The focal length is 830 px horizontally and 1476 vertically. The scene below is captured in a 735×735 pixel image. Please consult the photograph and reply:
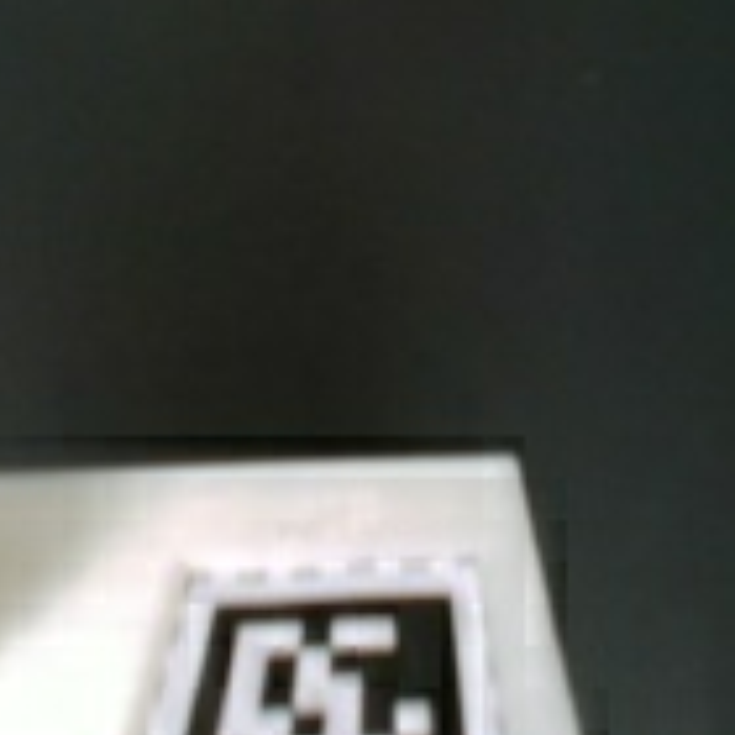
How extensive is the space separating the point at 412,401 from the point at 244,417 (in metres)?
0.03

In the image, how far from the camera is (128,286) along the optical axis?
14.2 cm

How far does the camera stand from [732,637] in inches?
5.82

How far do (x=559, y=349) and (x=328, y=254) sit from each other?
0.133 feet

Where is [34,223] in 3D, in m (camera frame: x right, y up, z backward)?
(-0.055, 0.013, -0.141)

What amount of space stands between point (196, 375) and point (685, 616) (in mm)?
90

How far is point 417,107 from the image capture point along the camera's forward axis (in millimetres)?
135

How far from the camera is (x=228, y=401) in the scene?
0.475ft

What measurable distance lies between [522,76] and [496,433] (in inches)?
1.36

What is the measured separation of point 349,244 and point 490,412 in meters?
0.03

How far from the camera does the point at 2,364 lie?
14.5cm

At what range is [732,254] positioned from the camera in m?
0.14

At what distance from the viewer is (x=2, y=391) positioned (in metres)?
0.15

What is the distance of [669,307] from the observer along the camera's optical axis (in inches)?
5.46

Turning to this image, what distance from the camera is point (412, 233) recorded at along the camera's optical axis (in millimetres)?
139

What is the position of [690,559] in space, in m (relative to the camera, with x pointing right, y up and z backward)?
(0.058, -0.019, -0.146)

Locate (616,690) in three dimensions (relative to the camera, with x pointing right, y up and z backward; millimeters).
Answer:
(46, -33, -150)
